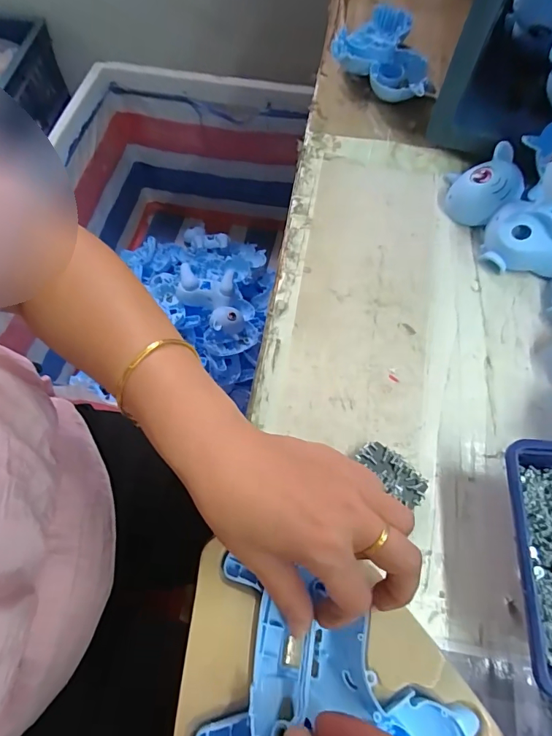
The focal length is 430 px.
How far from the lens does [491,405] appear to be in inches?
13.94

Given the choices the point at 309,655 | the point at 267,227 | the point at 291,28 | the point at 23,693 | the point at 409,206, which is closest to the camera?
the point at 309,655

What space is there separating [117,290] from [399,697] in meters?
0.298

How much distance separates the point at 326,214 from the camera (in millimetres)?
443

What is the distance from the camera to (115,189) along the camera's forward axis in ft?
4.088

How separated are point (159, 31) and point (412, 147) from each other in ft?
2.959

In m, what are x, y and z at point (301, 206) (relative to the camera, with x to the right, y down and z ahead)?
(0.026, -0.164, 0.438)

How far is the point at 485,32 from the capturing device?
37.6cm

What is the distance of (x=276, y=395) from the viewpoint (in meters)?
0.357

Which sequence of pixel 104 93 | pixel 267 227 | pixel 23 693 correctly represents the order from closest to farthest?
pixel 23 693
pixel 104 93
pixel 267 227

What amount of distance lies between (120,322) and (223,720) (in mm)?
245

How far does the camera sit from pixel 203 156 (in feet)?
3.711

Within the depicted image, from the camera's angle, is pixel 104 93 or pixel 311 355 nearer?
pixel 311 355

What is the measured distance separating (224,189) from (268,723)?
4.021 ft

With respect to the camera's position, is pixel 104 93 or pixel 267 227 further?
pixel 267 227

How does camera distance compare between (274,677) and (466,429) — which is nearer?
(274,677)

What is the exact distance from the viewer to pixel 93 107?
102.2 centimetres

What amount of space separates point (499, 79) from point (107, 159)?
878mm

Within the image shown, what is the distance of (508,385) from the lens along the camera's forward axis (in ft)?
1.190

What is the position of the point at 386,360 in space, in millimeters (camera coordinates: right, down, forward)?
(95, -6, 371)

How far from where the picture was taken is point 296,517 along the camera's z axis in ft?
0.696

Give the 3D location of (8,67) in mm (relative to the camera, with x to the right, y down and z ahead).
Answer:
(-675, -759, 1071)

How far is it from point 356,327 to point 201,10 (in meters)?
0.929
